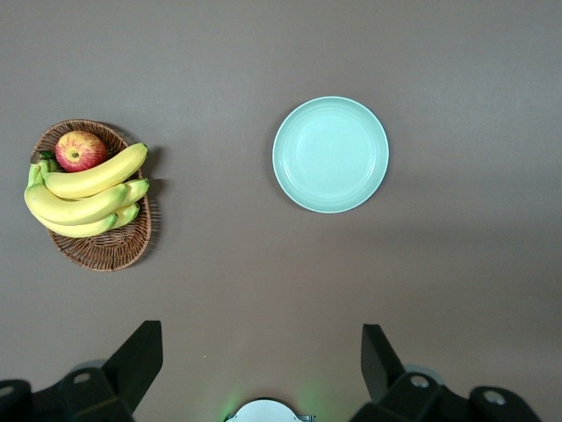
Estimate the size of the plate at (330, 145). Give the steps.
Physical size ≈ 20.0 cm
Edge pixels: (272, 154), (388, 154)
Size in the image = 388 - 272 = 116 px
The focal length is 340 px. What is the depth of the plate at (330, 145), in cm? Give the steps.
Distance = focal length · physical size / size in the image = 340 · 20.0 / 116 = 58.6 cm
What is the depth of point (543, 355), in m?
0.68
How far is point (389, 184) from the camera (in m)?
0.62
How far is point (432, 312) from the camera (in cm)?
66.7
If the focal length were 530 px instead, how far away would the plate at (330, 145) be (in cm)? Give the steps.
Distance = focal length · physical size / size in the image = 530 · 20.0 / 116 = 91.4 cm
